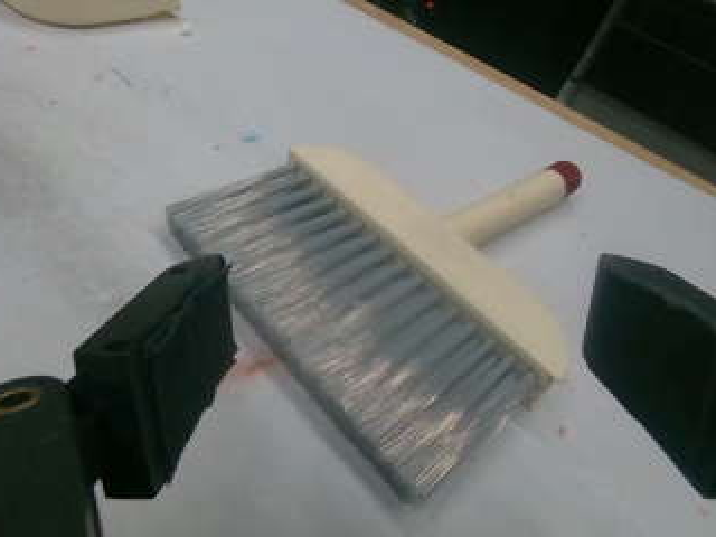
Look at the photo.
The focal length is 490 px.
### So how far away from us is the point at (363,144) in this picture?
30.3 cm

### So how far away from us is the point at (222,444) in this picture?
15.2 cm

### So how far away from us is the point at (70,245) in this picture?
19.1 cm

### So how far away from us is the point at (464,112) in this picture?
38.0 cm

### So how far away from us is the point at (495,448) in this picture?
17.5 cm

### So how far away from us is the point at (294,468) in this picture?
15.2 cm

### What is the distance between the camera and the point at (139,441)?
6.7 cm

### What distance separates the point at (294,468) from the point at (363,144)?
20.7 cm

